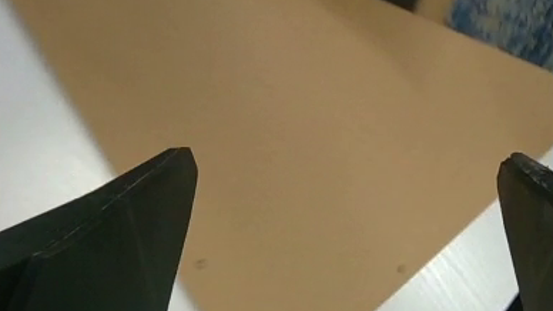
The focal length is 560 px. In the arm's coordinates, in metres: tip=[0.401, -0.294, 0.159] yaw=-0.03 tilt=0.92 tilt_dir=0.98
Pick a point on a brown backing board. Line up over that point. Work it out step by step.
Brown backing board: at (349, 127)
Where the gripper would land: (182, 107)
Gap right in the picture ≈ 0.097 m
Gap up in the picture ≈ -0.021 m
Picture right, in the arm's axes = (cos(yaw), sin(yaw)) = (cos(-0.03), sin(-0.03)) = (1.000, -0.030)
Picture up, in the arm's axes = (-sin(yaw), cos(yaw)) = (0.030, 1.000)
Move = gap right × picture right + gap up × picture up = 0.097 × (1.000, -0.030) + (-0.021) × (0.030, 1.000) = (0.096, -0.024) m
Target = tip + move = (0.401, -0.294) + (0.096, -0.024) = (0.497, -0.318) m
Length of the move = √(0.096² + (-0.024)²) = 0.099 m
Lined up already (within 0.02 m)? 0.099 ≥ 0.02, so no
